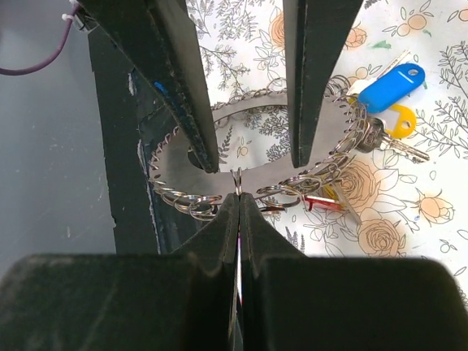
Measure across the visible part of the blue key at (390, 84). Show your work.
True size ≈ 1.9 cm
Opposite edges: (384, 75), (400, 98)
Apparent size = sqrt((400 - 384)^2 + (98 - 75)^2) = 28 px
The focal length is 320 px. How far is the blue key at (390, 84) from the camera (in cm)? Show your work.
Depth = focal length * true size / apparent size = 320 * 1.9 / 28 = 21.7 cm
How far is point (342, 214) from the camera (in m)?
0.225
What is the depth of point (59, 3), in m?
0.485
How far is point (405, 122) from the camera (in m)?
0.218
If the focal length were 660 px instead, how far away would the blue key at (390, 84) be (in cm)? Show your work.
Depth = focal length * true size / apparent size = 660 * 1.9 / 28 = 44.8 cm
